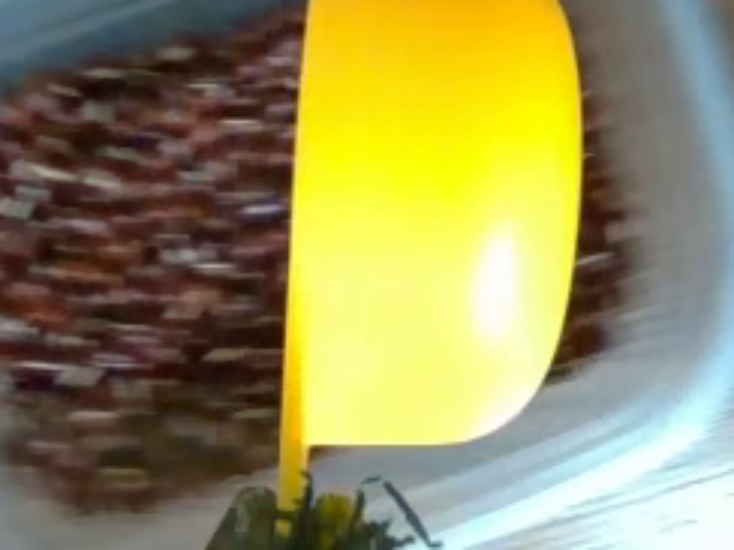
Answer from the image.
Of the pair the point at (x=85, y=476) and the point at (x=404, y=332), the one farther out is the point at (x=85, y=476).
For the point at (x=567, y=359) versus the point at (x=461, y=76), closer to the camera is the point at (x=461, y=76).
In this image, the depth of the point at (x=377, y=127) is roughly 0.09 meters.
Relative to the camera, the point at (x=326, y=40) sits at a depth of 0.09 meters.
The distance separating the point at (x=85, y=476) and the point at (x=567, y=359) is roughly 0.10 meters.
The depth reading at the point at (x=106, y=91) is 0.19 meters.
